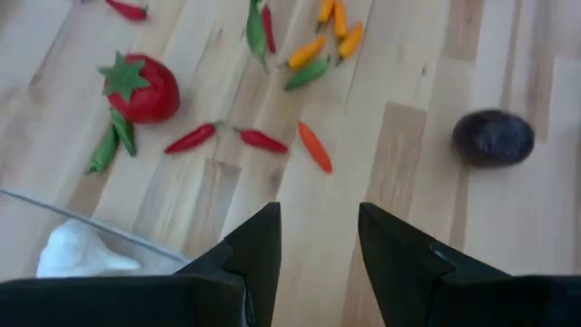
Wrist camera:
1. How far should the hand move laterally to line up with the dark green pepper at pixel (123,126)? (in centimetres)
left 18.8 centimetres
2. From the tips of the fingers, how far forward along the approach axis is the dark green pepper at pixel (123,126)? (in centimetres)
about 20.4 centimetres
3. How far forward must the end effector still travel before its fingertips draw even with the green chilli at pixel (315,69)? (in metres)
about 0.244 metres
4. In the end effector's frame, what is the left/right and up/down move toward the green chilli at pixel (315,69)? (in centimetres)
right 1.3 centimetres and up 4.5 centimetres
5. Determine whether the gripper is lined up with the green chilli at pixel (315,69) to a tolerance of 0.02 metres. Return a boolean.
false
